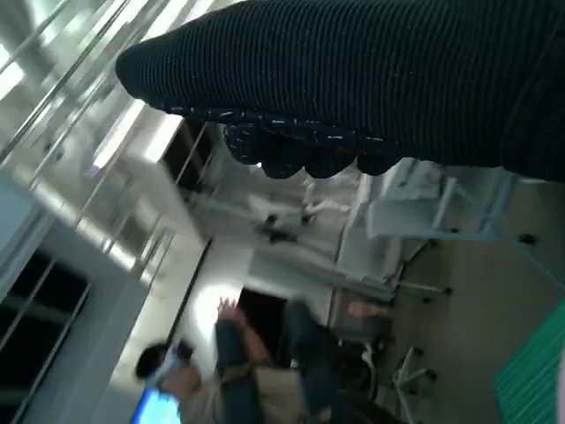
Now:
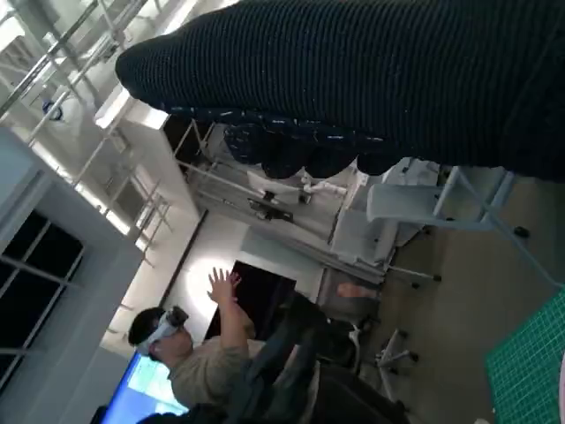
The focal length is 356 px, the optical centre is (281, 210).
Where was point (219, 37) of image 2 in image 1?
on the gripper
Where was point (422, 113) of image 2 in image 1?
on the gripper
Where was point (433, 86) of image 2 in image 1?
on the gripper
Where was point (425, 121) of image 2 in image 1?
on the gripper
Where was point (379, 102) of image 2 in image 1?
on the gripper
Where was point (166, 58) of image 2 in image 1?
on the gripper
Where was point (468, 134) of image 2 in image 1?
on the gripper
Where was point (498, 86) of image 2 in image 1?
on the gripper
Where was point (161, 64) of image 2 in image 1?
on the gripper
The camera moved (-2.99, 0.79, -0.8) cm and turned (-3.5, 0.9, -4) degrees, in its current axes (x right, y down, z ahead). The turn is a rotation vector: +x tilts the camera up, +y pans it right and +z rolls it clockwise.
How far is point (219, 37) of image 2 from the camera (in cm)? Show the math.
Same point in image 1: it moves with the camera, so can't triangulate
Depth by eye ≈ 7.9 cm
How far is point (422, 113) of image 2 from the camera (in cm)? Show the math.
Same point in image 1: it moves with the camera, so can't triangulate
Depth by eye ≈ 6.9 cm
